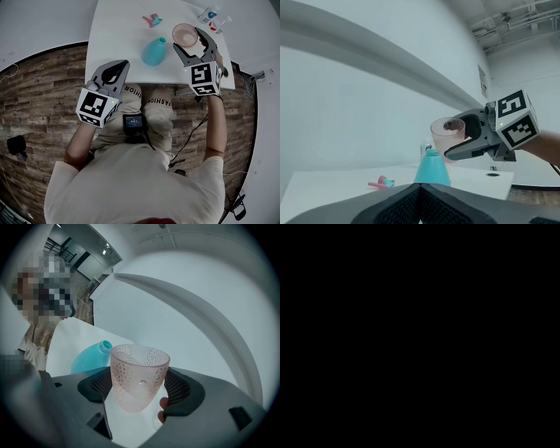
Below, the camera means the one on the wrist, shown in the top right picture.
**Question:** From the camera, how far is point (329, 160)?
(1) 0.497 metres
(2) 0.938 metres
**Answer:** 1

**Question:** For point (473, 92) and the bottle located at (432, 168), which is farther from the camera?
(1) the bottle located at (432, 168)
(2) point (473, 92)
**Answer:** 2

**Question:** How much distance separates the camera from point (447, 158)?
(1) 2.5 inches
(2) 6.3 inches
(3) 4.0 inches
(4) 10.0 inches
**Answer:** 4

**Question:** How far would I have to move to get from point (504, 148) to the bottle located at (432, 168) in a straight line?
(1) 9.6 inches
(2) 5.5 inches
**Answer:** 2

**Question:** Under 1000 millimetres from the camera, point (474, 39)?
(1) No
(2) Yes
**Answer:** 1

